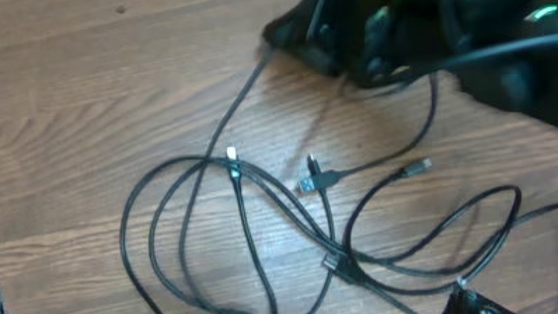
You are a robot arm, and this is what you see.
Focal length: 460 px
In this image, the depth of pixel (x=82, y=119) is roughly 45.6 centimeters.
The camera's distance to pixel (x=362, y=247) comes out to 44.8 centimeters.
Pixel (x=82, y=119) lies at a distance from pixel (x=474, y=268) of about 41.4 centimeters.
